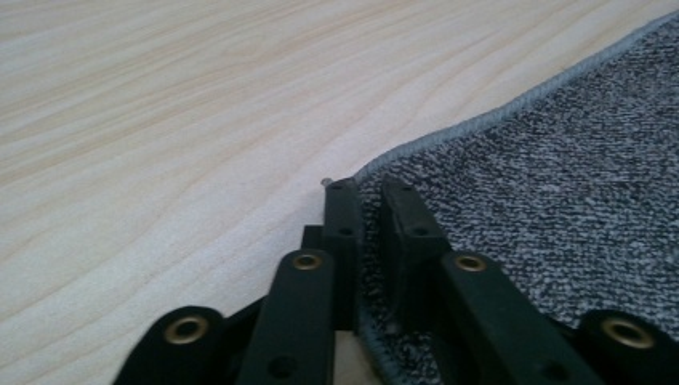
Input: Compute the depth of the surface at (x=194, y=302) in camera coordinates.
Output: Around 10.4 centimeters
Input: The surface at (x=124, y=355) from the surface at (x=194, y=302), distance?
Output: Around 2.2 centimeters
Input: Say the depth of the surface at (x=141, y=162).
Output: Around 12.7 centimeters
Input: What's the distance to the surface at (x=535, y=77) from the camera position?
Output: Around 15.0 centimeters
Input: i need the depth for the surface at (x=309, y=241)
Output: Around 8.5 centimeters
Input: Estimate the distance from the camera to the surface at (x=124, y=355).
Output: Around 9.7 centimeters
